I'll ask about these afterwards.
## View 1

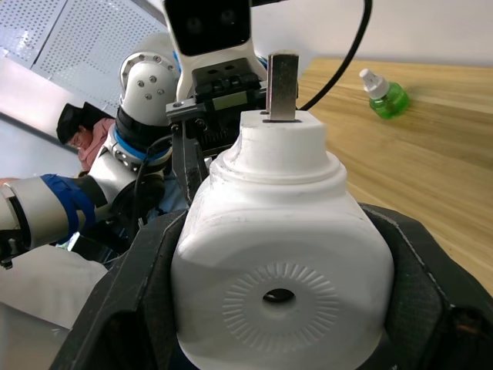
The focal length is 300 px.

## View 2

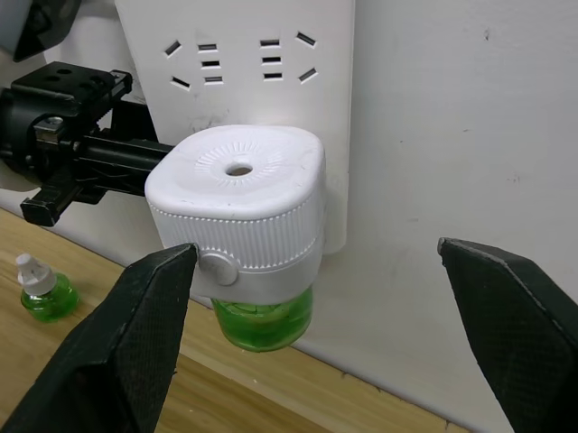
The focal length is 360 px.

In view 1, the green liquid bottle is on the right.
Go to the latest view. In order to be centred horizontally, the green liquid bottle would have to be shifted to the right.
